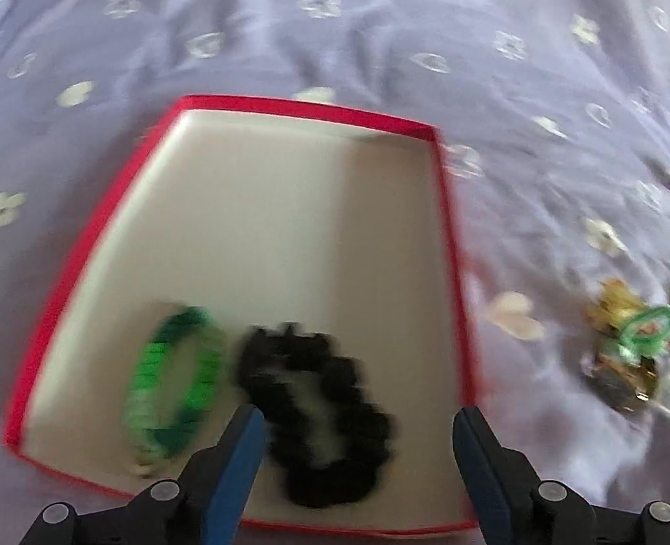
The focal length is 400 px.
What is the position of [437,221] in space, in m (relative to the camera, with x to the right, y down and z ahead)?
(0.067, -0.034, 0.257)

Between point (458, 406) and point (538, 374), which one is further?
point (538, 374)

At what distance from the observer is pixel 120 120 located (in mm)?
296

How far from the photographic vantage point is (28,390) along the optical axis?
0.466ft

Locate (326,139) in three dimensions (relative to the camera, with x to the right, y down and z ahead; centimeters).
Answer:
(-0.7, -10.8, 31.1)

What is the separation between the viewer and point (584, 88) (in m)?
0.43

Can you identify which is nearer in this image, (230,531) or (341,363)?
(230,531)

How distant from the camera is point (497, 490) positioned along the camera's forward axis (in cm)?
7.1

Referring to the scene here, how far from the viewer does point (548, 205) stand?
295mm

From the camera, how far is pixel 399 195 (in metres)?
0.28

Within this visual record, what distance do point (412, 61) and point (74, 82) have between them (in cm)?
35.8

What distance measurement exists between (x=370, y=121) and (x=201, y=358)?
8.89 inches

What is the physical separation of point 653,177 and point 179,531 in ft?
1.83

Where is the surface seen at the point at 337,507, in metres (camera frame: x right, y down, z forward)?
(0.000, 0.098, 0.147)

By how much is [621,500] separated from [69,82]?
56.8 cm

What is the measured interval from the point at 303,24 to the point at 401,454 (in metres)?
0.43

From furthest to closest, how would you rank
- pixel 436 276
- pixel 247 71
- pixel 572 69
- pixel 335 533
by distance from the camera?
pixel 572 69, pixel 247 71, pixel 436 276, pixel 335 533

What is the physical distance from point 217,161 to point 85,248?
0.400 ft

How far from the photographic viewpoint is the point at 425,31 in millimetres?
409

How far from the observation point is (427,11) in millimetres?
406

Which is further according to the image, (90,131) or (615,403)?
(90,131)

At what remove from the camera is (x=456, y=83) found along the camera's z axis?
373 mm

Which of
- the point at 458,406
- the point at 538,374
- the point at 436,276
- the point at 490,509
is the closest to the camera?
the point at 490,509
